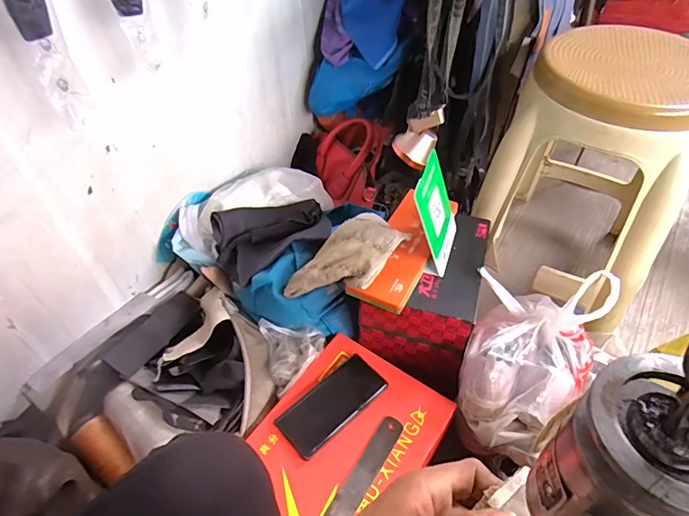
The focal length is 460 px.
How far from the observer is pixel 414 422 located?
0.658 meters

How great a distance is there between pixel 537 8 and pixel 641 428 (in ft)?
2.424

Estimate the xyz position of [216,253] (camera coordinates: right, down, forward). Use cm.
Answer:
(-21.3, -0.7, 77.4)

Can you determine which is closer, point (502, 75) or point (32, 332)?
point (32, 332)

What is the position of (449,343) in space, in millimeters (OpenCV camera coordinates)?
(157, 127, 690)

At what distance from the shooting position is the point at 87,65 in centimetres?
58.1

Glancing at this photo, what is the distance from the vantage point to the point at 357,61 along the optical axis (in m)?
0.844

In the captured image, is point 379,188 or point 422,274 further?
point 379,188

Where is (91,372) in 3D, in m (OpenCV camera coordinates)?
(-0.363, 0.164, 0.665)

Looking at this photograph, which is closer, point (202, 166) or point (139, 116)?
point (139, 116)

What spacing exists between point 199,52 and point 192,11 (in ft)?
0.397

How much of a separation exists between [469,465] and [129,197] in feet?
2.072

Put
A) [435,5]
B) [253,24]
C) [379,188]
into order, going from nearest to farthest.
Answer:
[435,5]
[253,24]
[379,188]

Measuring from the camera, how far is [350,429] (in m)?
0.649

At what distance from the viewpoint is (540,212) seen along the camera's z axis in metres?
1.062

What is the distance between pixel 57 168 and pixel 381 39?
0.546m

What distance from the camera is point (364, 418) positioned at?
2.158ft

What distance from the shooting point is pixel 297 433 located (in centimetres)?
64.4

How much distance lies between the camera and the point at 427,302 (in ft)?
2.168

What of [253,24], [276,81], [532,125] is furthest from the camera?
[276,81]

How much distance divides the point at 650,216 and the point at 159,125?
745 mm

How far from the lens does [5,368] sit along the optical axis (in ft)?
2.170

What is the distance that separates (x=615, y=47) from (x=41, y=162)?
813mm
